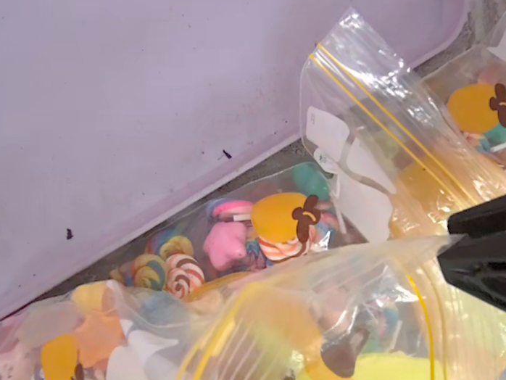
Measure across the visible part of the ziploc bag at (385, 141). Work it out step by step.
Real span: about 6.5 cm
Edges: (331, 191), (434, 98)
Span in pixels = sqrt((434 - 331)^2 + (191 - 98)^2) = 139 px
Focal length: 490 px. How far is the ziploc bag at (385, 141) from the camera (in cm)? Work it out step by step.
Distance = focal length * real span / span in pixels = 490 * 6.5 / 139 = 22.9 cm
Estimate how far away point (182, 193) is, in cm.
25.7
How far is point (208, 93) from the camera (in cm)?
26.0
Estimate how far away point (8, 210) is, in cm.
23.8
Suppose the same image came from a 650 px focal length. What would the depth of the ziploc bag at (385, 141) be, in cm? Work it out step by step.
Distance = focal length * real span / span in pixels = 650 * 6.5 / 139 = 30.4 cm
